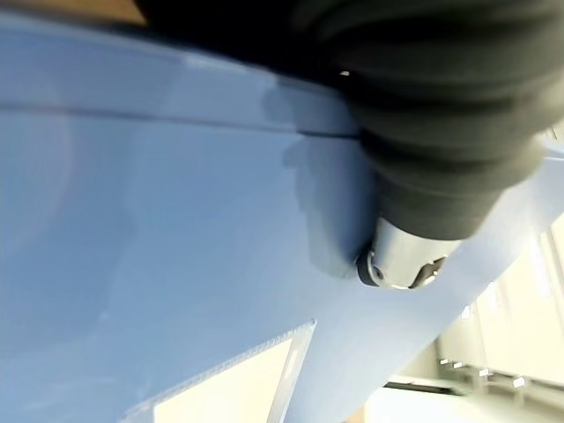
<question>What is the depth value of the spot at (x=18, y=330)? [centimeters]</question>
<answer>6.5 cm</answer>
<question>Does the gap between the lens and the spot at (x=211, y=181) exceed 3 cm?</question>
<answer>yes</answer>
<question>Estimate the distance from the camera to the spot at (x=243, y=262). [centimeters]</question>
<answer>8.9 cm</answer>
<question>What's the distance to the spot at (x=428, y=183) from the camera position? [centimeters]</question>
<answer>7.0 cm</answer>
